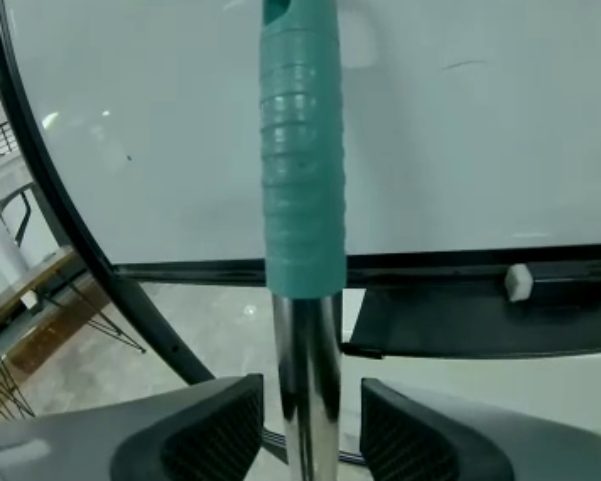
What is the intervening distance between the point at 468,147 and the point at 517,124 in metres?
0.02

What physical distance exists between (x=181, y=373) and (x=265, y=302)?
1157mm

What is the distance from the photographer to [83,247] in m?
0.22

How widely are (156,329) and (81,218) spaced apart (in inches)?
6.37

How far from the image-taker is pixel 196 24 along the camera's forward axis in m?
0.08

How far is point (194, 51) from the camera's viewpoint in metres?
0.09

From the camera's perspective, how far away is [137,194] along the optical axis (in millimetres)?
148

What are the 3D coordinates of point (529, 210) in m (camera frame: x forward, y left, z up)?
(0.072, -0.081, 0.012)

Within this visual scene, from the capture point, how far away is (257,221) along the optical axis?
12.2cm

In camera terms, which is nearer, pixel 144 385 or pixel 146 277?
pixel 146 277

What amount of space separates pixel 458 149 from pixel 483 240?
3.8 cm

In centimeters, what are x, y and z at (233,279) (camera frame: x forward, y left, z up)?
(15.2, 4.1, -2.4)

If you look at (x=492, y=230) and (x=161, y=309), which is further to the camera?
(x=161, y=309)

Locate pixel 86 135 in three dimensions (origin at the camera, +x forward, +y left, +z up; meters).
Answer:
(0.137, 0.143, 0.071)

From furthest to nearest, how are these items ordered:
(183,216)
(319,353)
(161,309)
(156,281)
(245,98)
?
(161,309), (156,281), (183,216), (245,98), (319,353)

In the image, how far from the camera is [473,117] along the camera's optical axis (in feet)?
0.22

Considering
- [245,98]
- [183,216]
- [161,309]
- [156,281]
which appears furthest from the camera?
[161,309]

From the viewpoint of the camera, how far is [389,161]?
8.6cm

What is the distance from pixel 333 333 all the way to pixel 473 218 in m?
0.07

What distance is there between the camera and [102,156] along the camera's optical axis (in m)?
0.14

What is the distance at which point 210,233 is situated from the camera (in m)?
0.14

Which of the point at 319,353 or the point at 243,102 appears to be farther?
the point at 243,102

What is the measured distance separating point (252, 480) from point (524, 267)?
3.351 feet
